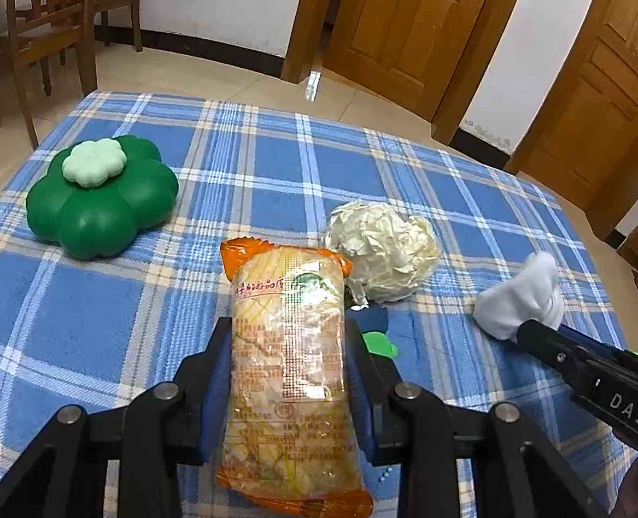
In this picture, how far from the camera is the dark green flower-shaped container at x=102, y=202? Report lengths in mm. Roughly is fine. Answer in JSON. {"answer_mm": 147}
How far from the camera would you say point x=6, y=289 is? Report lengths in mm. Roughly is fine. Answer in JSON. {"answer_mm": 123}
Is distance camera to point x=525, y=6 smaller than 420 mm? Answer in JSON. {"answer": false}
